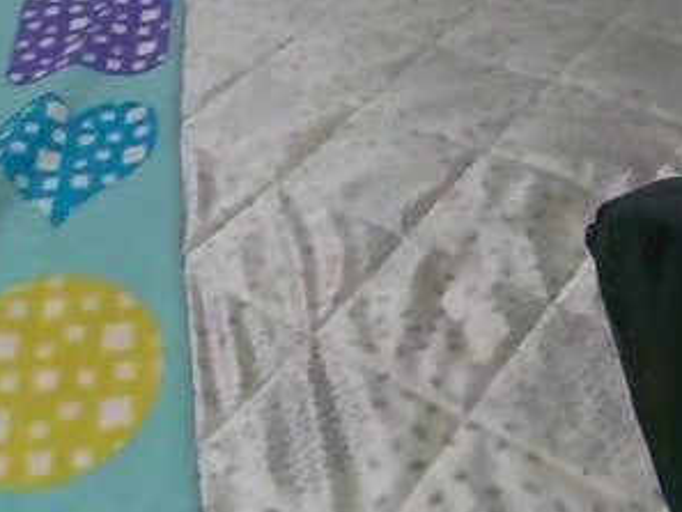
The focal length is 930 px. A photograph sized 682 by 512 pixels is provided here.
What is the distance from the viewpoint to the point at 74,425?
0.48 meters

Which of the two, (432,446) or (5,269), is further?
(5,269)

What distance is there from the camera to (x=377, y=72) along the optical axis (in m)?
0.70

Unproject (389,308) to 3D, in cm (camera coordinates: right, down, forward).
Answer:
(2.7, 3.0, 54.8)

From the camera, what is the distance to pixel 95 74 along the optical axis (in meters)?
0.69

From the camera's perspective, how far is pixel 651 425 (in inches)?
3.99

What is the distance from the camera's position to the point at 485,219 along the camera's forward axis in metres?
0.60

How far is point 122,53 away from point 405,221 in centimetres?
27.6

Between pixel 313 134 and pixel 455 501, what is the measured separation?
0.28 metres

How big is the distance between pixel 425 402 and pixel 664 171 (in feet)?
0.81

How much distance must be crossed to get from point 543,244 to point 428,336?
0.10 metres

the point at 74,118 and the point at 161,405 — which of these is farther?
the point at 74,118

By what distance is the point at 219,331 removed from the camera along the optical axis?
533mm

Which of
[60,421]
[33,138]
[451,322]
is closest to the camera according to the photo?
[60,421]

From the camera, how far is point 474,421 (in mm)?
501

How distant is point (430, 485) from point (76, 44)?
17.59 inches

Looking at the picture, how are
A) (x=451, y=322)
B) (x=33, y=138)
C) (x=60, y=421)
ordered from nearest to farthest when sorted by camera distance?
1. (x=60, y=421)
2. (x=451, y=322)
3. (x=33, y=138)

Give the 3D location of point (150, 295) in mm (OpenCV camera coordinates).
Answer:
(-113, 23, 541)

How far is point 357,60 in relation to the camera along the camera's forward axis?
0.71 m

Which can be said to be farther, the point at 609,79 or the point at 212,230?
the point at 609,79

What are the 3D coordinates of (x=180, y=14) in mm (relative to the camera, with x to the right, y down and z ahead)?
(-134, -202, 747)

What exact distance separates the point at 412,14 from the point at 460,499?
42.3 cm

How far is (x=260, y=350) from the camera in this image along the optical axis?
526 mm
